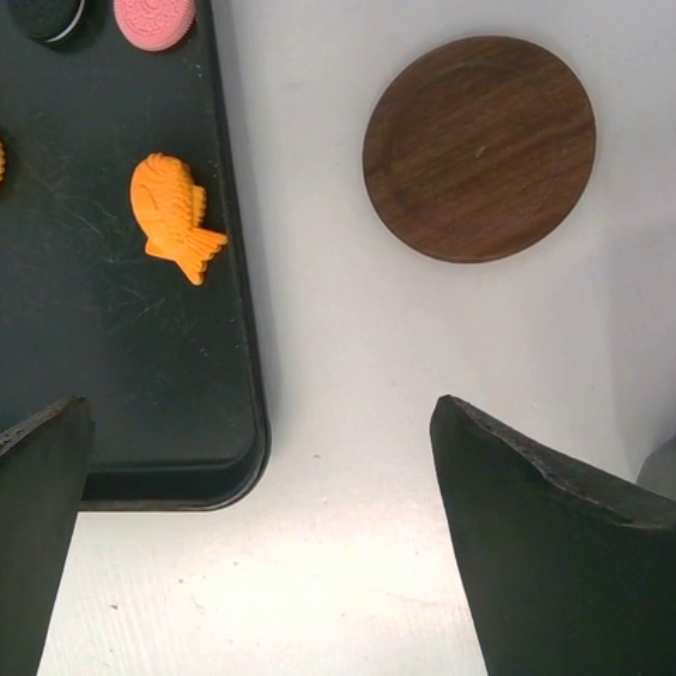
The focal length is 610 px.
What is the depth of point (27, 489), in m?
0.107
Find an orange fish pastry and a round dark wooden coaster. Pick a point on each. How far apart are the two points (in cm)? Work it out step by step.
Orange fish pastry: at (165, 193), depth ≈ 28.1 cm
Round dark wooden coaster: at (480, 130), depth ≈ 23.9 cm
Offset in the image plane ≈ 13.3 cm
Depth offset = 28.1 - 23.9 = 4.2 cm
Straight-line distance = √(offset in the image plane² + depth offset²) = √(13.3² + 4.2²) = 13.9 cm
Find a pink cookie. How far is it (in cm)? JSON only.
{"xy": [149, 28], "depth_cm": 28.6}
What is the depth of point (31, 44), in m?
0.322
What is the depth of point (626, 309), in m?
0.231
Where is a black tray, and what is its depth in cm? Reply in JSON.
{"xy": [33, 313], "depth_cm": 33.8}
